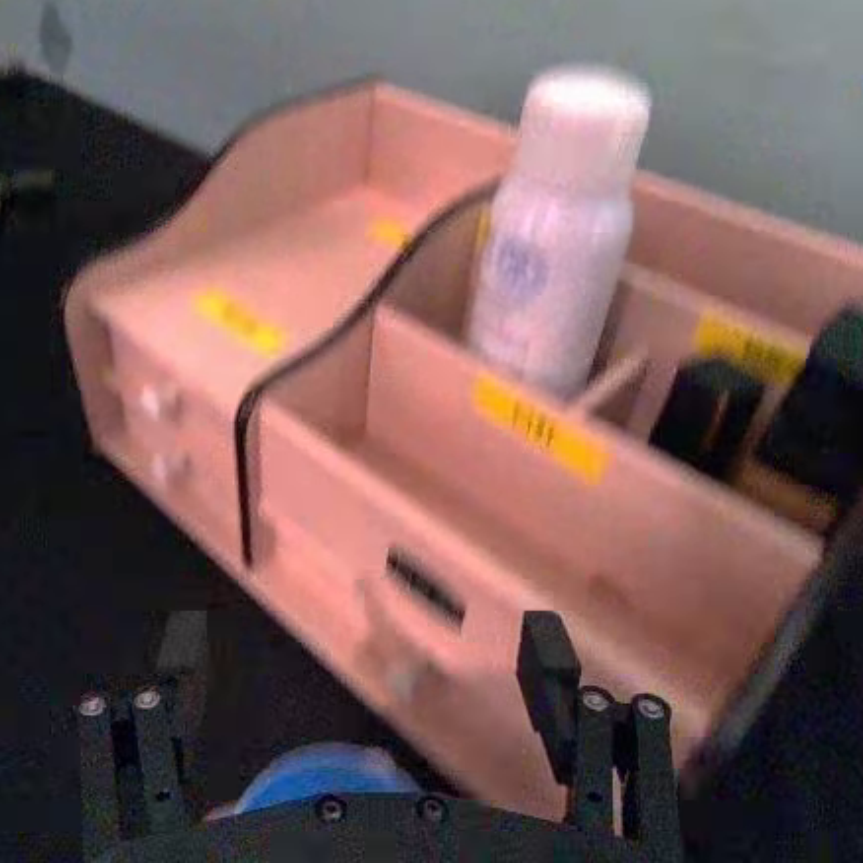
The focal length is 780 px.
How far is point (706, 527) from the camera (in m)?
0.218
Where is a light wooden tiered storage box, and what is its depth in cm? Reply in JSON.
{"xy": [278, 379], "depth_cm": 26.7}
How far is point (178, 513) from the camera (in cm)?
33.9
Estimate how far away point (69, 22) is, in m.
0.728
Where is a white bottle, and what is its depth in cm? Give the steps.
Pixel: (554, 253)
Edges: (492, 206), (627, 245)
Span in the image = √((627 − 492)² + (245 − 206)²) = 141 px
True span ≈ 4.3 cm
Depth = focal length × true span / span in the image = 780 × 4.3 / 141 = 23.8 cm
